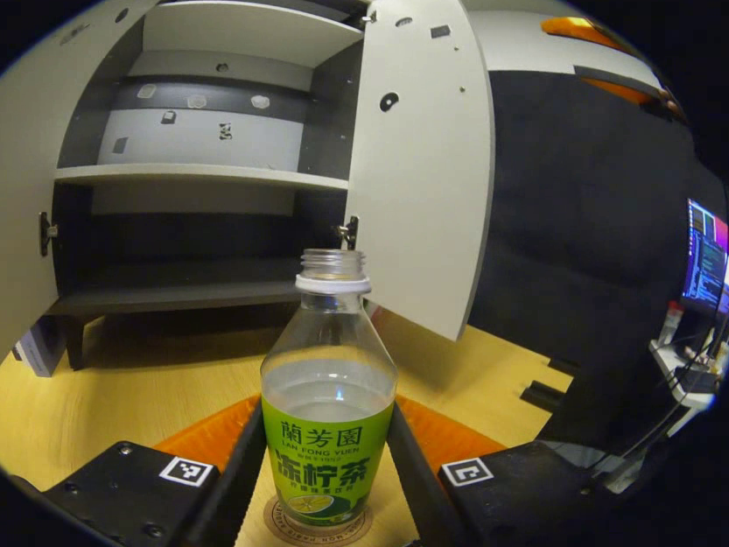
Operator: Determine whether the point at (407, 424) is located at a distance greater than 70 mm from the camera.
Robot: Yes
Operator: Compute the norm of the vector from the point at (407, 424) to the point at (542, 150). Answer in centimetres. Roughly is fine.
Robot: 71
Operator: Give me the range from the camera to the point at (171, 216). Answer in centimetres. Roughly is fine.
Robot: 49
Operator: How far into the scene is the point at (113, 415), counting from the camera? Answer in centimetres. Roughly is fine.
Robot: 19
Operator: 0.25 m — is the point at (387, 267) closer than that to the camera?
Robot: No
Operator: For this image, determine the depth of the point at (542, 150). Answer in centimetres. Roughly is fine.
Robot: 51
